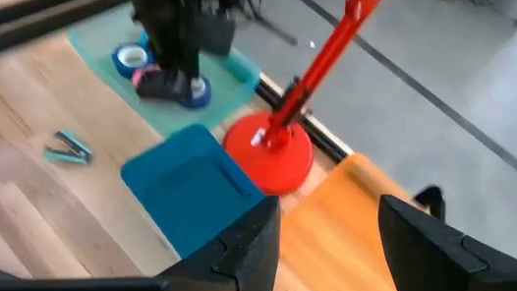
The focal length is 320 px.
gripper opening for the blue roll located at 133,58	6 centimeters.
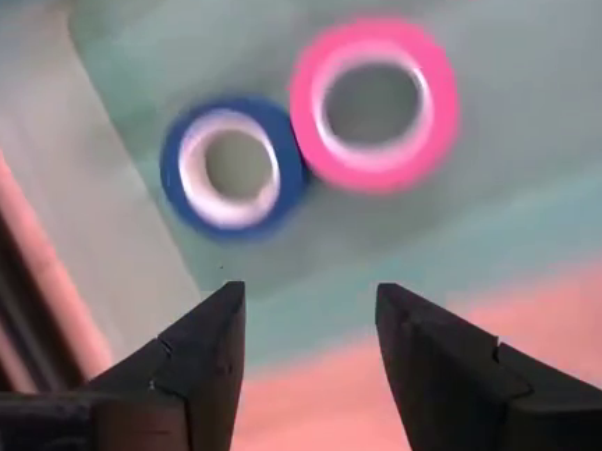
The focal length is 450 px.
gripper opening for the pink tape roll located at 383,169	6 centimeters.
